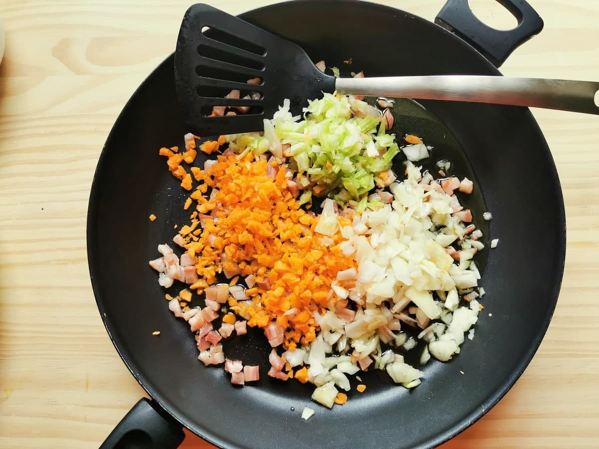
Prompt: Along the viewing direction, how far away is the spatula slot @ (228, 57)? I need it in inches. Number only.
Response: 14.5

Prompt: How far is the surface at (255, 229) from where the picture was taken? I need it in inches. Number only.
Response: 13.5

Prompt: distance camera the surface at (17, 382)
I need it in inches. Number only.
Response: 14.3

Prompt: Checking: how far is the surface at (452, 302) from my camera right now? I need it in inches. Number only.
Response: 14.1

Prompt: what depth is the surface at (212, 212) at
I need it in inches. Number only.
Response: 14.4

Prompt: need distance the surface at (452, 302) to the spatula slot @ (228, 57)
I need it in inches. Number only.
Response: 7.7

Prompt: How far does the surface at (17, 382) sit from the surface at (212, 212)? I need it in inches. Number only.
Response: 6.0

